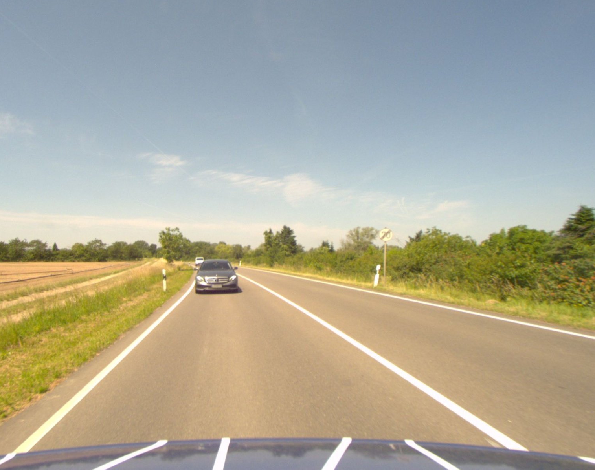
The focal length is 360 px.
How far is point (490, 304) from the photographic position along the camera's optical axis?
13473mm

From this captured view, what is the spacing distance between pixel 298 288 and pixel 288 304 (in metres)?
5.89

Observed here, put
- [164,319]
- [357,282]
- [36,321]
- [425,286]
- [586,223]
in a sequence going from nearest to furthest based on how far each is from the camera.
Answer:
1. [36,321]
2. [164,319]
3. [425,286]
4. [357,282]
5. [586,223]

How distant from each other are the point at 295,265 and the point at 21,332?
35.3 m

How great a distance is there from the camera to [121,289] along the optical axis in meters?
14.8

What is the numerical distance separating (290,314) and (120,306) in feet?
21.5

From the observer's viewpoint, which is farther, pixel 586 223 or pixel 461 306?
pixel 586 223

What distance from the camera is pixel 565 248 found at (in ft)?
171

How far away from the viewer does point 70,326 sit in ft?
26.7

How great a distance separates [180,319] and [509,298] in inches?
402

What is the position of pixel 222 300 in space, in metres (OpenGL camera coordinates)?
(-2.96, -2.50, -13.23)

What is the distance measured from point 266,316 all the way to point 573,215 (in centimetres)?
5534

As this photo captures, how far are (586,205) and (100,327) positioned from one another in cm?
5991

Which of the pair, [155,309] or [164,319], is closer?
[164,319]

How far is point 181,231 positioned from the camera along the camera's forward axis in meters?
46.2

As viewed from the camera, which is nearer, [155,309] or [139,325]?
[139,325]

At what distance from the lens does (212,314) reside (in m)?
10.0

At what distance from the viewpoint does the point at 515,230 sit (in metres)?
62.4

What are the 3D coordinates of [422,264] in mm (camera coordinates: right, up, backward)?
(5758, -1490, -18963)

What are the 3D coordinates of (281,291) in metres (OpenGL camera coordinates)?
(-0.90, -2.62, -16.64)

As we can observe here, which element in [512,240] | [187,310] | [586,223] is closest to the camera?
[187,310]

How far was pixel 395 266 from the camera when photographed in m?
21.1

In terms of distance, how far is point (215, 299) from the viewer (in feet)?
44.0
